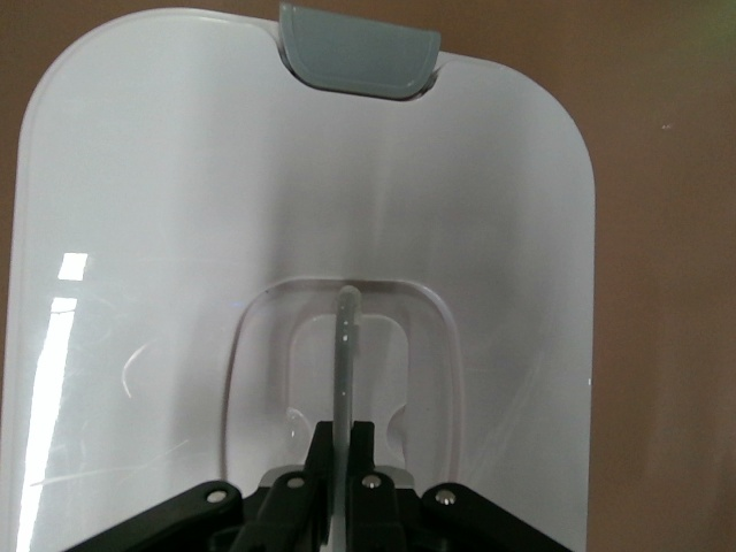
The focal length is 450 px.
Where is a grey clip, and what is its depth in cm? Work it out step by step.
Location: (359, 52)
Edge pixels: (280, 41), (433, 70)
Size in pixels = √((433 - 280)² + (70 - 41)²) = 156 px
Actual size ≈ 6.9 cm
Depth = focal length · actual size / size in pixels = 450 · 6.9 / 156 = 19.9 cm
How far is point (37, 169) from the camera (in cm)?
16.9
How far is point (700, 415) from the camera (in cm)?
42.3
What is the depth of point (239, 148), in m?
0.195
